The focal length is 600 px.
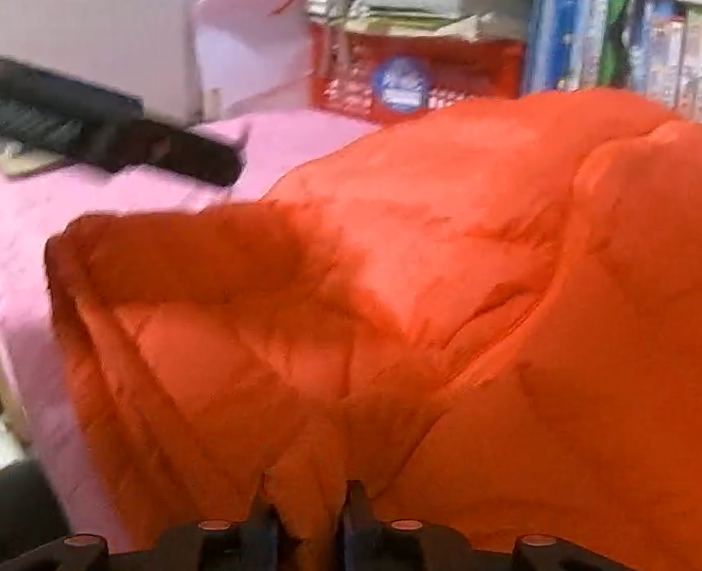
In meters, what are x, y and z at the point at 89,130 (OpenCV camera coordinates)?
(-0.069, -0.043, 0.150)

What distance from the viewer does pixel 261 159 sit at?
0.628 meters

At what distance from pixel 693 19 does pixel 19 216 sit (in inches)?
26.61

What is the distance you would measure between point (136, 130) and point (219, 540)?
0.121 metres

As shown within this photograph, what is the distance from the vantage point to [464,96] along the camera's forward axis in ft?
2.325

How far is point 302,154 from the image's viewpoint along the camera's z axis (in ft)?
2.144

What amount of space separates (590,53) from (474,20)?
0.431 feet

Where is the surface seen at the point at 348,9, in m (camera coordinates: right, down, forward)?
(0.001, -0.374, 0.769)

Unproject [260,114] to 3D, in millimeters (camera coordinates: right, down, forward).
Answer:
(-124, -243, 836)

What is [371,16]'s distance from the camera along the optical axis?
2.437 feet

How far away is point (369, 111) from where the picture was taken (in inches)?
32.82

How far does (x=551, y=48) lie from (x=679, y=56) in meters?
0.143

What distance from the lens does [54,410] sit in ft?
0.825

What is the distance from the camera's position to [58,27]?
25.34 inches

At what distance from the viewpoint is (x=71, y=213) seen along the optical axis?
475mm

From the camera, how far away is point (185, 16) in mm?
745
